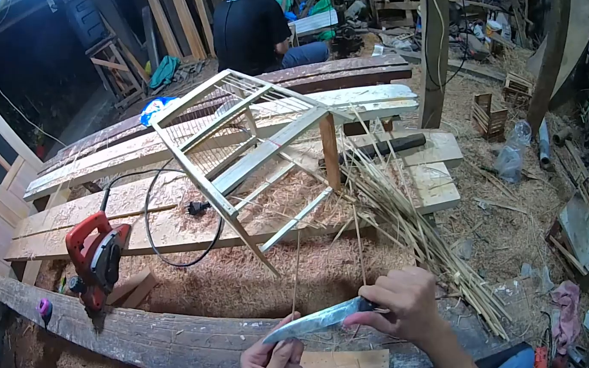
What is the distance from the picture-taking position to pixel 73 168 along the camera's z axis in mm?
884

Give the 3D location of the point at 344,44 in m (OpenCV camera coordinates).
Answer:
(0.475, -1.244, 2.083)

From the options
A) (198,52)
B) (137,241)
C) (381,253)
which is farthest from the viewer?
(198,52)

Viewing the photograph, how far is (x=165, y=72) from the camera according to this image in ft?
8.241

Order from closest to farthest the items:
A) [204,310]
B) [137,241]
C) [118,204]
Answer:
[137,241], [118,204], [204,310]

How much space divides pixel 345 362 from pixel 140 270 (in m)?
0.979

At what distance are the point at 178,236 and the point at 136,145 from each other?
0.501 m

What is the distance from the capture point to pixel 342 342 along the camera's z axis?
36.7 centimetres

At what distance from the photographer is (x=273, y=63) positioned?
4.435 feet

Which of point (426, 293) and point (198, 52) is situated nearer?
point (426, 293)

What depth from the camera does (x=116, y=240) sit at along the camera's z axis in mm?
539

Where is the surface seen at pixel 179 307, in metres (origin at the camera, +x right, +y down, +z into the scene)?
(-0.414, 0.455, 0.824)

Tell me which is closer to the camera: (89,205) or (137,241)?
(137,241)

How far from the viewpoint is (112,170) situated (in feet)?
2.814

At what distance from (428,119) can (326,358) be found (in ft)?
3.803

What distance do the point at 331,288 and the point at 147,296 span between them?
0.721 meters

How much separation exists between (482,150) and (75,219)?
1.965 metres

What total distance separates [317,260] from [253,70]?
0.985m

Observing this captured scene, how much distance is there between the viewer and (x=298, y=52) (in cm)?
148.5

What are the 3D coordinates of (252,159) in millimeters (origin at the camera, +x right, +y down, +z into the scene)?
(-56, -32, 347)

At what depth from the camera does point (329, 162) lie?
488 millimetres

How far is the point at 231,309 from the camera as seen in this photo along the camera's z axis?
81.8cm
